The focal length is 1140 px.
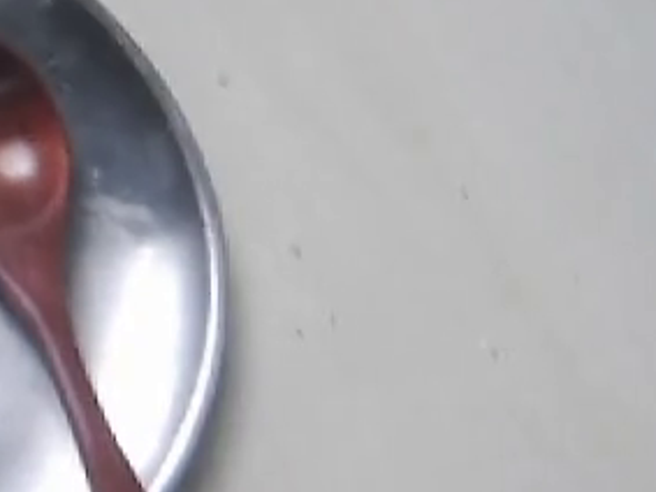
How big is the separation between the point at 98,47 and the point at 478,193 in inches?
4.86

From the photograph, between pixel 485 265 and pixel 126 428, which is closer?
pixel 126 428

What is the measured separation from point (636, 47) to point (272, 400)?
19.7cm

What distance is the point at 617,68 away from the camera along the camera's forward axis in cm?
39.6

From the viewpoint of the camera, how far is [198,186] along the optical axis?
290 mm

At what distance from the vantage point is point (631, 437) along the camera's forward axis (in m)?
0.345

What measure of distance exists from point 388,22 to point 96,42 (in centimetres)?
10.2

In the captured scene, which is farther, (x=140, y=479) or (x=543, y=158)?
(x=543, y=158)

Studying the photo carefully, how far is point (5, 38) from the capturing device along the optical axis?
0.286 meters

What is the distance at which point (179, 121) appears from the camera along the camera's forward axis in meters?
0.293

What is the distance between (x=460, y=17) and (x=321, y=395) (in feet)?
0.459

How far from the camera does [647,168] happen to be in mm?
387

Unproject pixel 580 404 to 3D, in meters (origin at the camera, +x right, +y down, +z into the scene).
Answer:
(0.077, 0.048, 0.341)

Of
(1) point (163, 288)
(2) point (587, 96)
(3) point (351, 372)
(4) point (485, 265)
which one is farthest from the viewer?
(2) point (587, 96)

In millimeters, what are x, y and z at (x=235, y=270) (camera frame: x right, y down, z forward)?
(-25, 7, 305)

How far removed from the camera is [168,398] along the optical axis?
0.270m

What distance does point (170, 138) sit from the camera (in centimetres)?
29.1

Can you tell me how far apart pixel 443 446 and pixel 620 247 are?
0.328ft

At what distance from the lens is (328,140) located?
0.333 meters

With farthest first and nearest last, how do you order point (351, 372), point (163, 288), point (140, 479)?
point (351, 372) → point (163, 288) → point (140, 479)

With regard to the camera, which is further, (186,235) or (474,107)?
(474,107)

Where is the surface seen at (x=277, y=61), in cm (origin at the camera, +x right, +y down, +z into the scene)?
(-1.5, -5.3, 33.4)

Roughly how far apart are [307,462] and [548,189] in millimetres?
126
